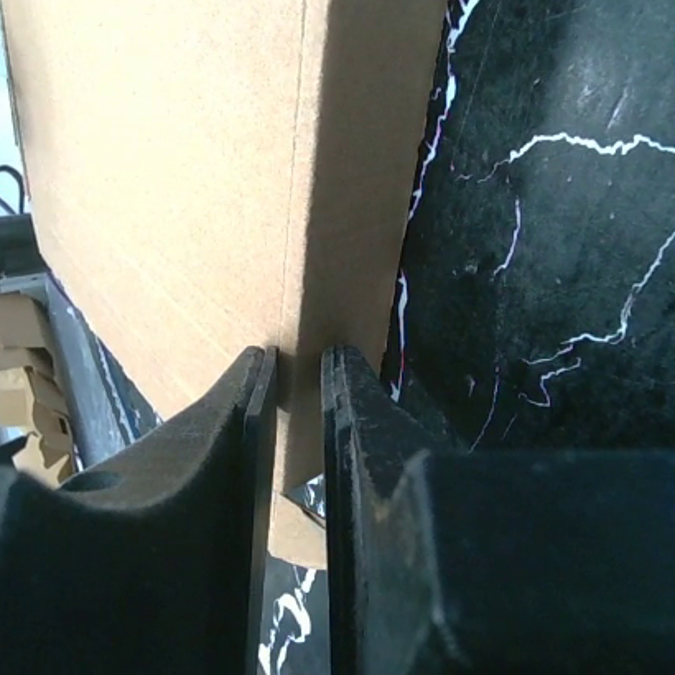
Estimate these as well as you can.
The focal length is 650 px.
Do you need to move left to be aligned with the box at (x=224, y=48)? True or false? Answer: True.
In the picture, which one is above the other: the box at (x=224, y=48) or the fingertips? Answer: The box at (x=224, y=48).
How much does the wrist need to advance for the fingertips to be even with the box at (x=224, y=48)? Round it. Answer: ~4 centimeters.
